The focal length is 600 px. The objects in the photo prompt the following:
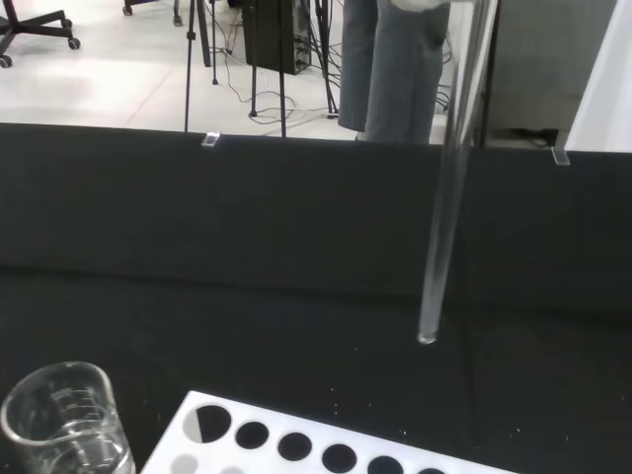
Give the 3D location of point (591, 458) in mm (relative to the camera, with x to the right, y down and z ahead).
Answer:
(208, 169, 465)

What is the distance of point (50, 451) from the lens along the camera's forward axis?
39.0cm

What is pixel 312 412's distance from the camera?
50.1 centimetres

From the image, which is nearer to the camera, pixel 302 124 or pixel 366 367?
pixel 366 367

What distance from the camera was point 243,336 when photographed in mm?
570

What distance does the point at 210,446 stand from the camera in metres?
0.374

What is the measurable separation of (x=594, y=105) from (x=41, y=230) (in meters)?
1.023

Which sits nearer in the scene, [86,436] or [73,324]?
[86,436]

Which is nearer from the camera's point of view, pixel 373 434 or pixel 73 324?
pixel 373 434

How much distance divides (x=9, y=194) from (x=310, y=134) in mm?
1680

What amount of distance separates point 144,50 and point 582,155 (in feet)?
8.875

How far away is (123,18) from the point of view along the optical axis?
3506 millimetres

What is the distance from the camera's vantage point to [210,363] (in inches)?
21.41

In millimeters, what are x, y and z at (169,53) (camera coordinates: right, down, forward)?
(-751, -927, 3049)

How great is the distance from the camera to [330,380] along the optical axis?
526 millimetres

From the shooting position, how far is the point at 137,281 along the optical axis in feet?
2.078

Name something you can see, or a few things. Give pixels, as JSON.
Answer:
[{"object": "rod", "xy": [448, 179]}]

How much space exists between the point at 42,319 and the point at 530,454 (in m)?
0.456
